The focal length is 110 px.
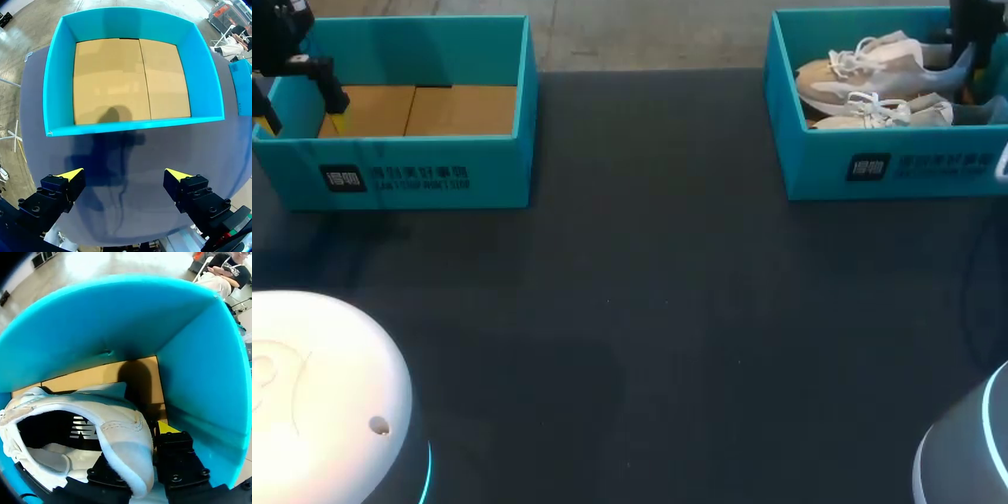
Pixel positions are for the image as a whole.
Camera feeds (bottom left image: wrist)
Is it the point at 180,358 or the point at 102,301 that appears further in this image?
the point at 180,358

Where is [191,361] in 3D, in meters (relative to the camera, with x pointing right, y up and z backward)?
(0.052, 0.014, -0.078)

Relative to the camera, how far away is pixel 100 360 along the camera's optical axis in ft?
0.453

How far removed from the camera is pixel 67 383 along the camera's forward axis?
6.38 inches

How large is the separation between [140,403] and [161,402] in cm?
3.2

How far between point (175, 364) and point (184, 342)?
31mm

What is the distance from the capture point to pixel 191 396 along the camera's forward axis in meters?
0.087

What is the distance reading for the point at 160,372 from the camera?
162mm

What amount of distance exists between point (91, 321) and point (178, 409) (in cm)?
12.3

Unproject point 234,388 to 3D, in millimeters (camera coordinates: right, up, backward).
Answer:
(57, -6, -38)

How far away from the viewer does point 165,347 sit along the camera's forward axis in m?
0.123

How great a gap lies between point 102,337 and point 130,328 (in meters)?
0.022

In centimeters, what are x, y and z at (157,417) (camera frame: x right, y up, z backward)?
(4.7, -6.2, -15.9)

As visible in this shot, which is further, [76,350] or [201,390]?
[76,350]

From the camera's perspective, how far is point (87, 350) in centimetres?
9.8

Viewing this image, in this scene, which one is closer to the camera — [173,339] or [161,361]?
[173,339]

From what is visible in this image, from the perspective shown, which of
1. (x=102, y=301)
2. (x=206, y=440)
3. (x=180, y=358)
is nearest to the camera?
(x=102, y=301)

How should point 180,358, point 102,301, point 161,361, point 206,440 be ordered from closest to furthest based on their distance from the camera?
point 102,301, point 206,440, point 180,358, point 161,361

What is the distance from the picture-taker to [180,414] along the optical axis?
4.44 inches

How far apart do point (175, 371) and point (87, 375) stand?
125 millimetres

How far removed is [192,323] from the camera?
0.209 feet

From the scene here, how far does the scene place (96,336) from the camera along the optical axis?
0.249ft

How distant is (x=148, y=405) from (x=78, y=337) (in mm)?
133
